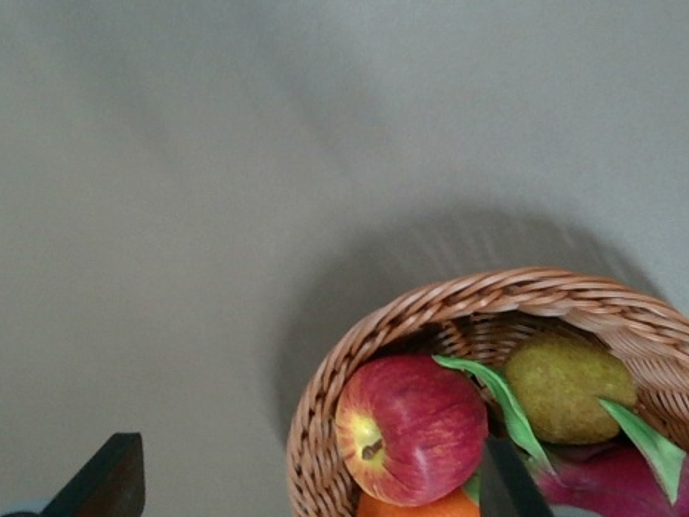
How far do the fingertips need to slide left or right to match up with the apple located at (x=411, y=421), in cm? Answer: right by 3.8
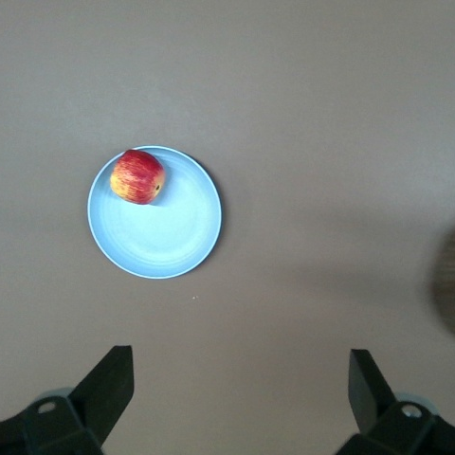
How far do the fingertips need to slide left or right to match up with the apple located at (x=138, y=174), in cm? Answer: left by 16.0
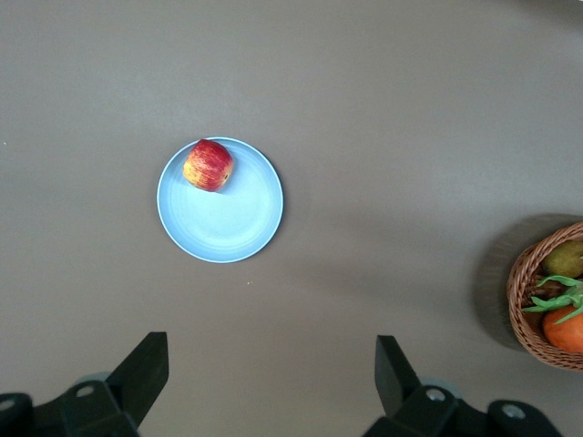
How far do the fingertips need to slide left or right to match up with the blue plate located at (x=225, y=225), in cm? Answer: left by 10.4
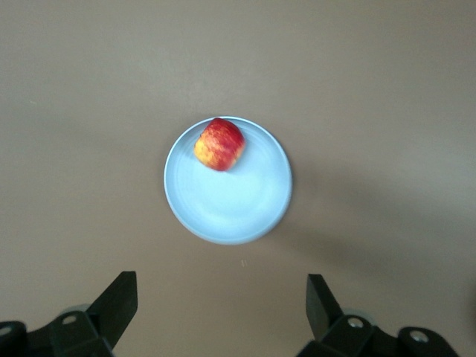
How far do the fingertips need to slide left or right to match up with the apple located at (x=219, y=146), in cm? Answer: left by 1.9
